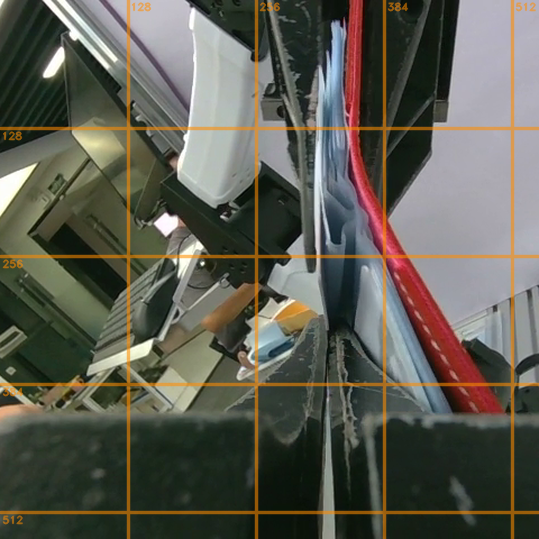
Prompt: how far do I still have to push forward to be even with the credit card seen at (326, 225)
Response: 1.0 cm.

